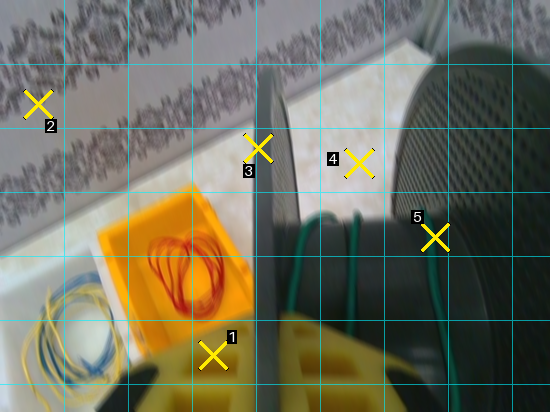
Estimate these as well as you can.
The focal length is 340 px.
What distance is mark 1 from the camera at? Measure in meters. about 0.073 m
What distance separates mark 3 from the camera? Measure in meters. about 0.073 m
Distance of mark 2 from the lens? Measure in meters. about 0.347 m
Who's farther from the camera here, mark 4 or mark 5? mark 4
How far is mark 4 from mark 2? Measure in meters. about 0.397 m
